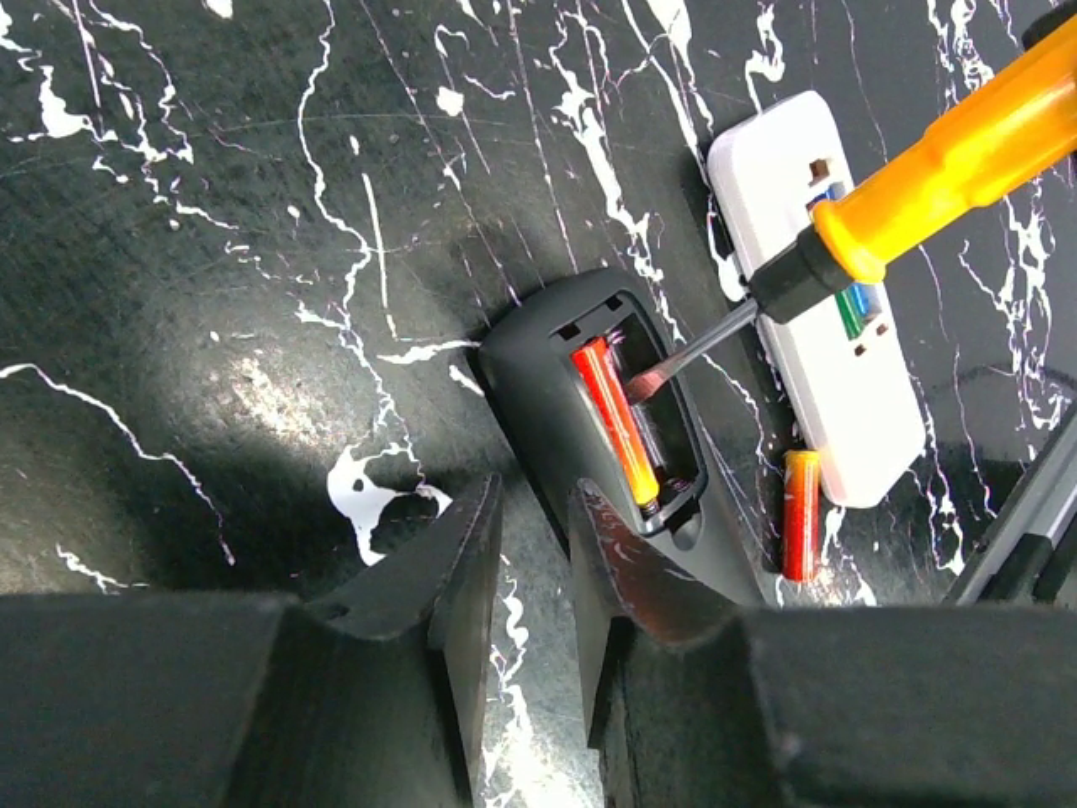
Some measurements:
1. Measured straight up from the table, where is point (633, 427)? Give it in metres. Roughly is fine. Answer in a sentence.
It's 0.02m up.
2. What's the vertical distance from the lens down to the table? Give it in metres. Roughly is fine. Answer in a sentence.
The camera is at 0.14m.
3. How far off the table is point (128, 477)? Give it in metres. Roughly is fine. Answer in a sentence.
Its height is 0.00m.
